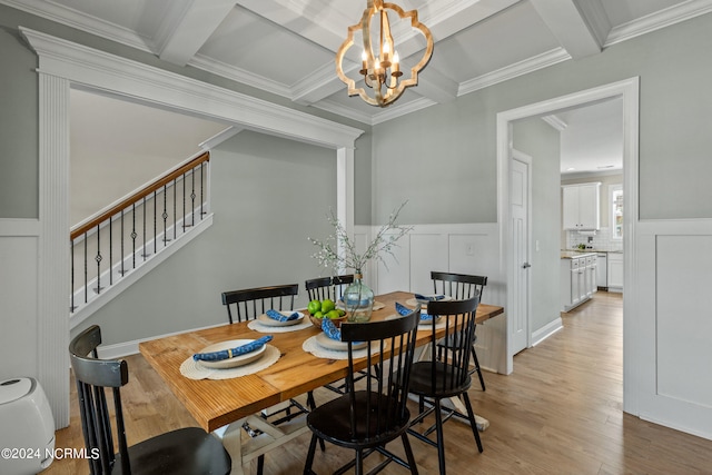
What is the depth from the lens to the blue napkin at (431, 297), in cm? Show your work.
Edge pixels: (414, 296), (444, 298)
Physical span across the view ≈ 21.9 cm
Apparent span = √((444 − 414)² + (298 − 296)²) = 30 px
Focal length ≈ 340 px
Depth = focal length × physical span ÷ apparent span = 340 × 21.9 ÷ 30 = 248.2 cm
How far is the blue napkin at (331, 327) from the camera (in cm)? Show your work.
Edge pixels: (321, 320), (340, 341)
Physical span across the view ≈ 13.8 cm
Apparent span = √((340 − 321)² + (341 − 320)²) = 28 px
Depth = focal length × physical span ÷ apparent span = 340 × 13.8 ÷ 28 = 167.6 cm
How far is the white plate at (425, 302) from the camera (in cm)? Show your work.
Edge pixels: (407, 299), (454, 300)
Physical span across the view ≈ 34.5 cm
Apparent span = √((454 − 407)² + (300 − 299)²) = 47 px
Depth = focal length × physical span ÷ apparent span = 340 × 34.5 ÷ 47 = 249.6 cm
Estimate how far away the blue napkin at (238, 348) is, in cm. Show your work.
Edge pixels: (194, 360), (271, 340)
Physical span across the view ≈ 32.1 cm
Apparent span = √((271 − 194)² + (360 − 340)²) = 80 px
Depth = focal length × physical span ÷ apparent span = 340 × 32.1 ÷ 80 = 136.4 cm
